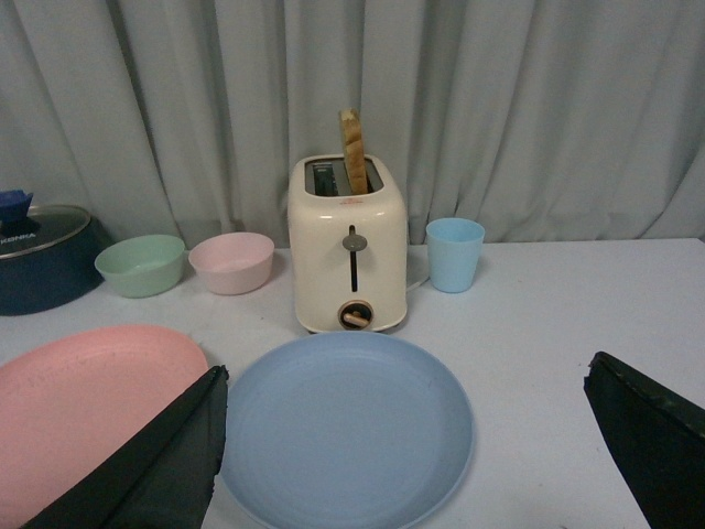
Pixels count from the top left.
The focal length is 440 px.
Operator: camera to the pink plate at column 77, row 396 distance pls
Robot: approx. 17.5 in
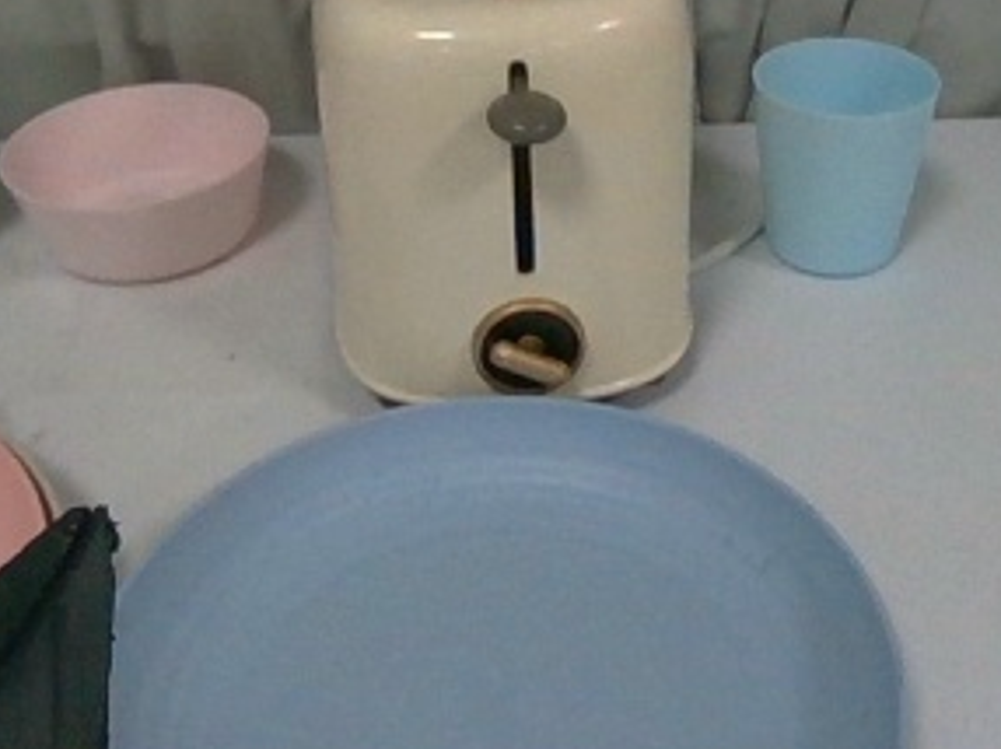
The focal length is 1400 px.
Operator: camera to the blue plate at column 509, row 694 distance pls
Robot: approx. 15.8 in
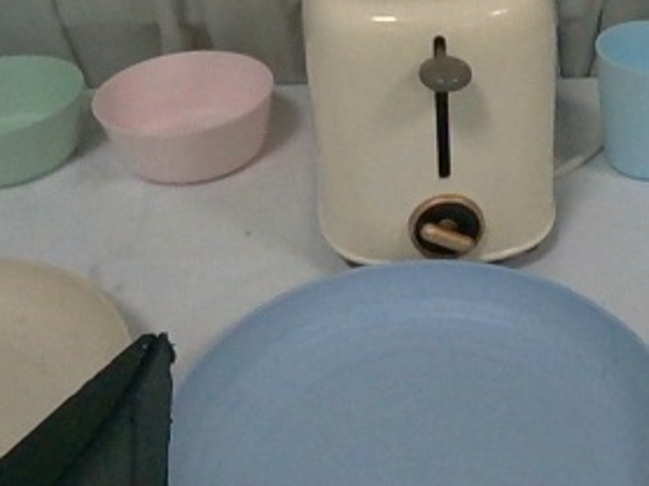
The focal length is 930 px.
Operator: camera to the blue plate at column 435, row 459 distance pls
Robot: approx. 15.9 in
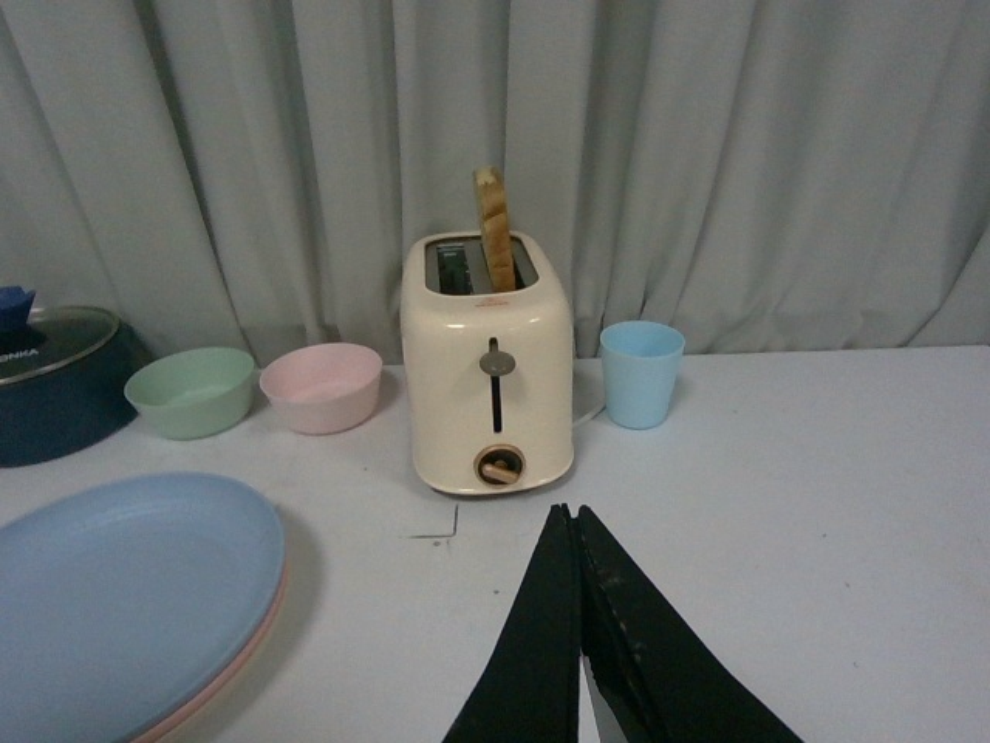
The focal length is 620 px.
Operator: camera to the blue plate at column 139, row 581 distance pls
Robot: approx. 16.8 in
